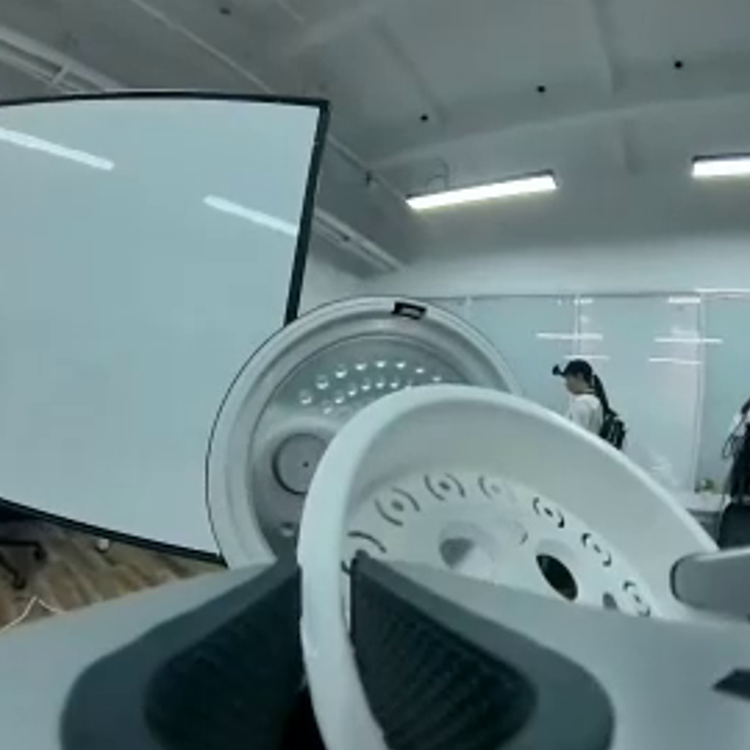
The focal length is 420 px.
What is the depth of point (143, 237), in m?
0.73
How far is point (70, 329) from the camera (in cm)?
71.5
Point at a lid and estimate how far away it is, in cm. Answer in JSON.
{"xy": [326, 406], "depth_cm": 30.5}
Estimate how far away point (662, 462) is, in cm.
280.3
